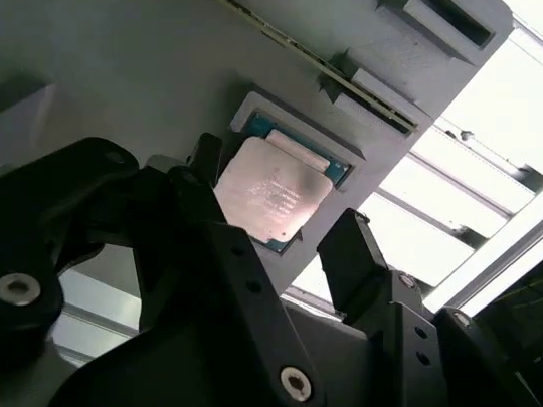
[request] Find the depth of the cpu at pixel (268, 197). I need it in centimeters. Format: JSON
[reply] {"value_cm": 17.1}
[request] Find the depth of pixel (97, 36). I need it in centimeters. Format: JSON
[reply] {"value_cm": 14.9}
[request] Find the depth of pixel (173, 178). I need it in centimeters. Format: JSON
[reply] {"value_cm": 11.0}
[request] Find the depth of pixel (7, 118). I need it in centimeters. Format: JSON
[reply] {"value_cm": 13.5}
[request] Find the depth of pixel (472, 68). I need it in centimeters. Format: JSON
[reply] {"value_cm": 16.0}
[request] Find the depth of pixel (383, 261). I need it in centimeters. Format: JSON
[reply] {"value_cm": 12.8}
[request] What depth does the camera see pixel (371, 17) at, in centimeters? Format: JSON
[reply] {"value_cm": 14.9}
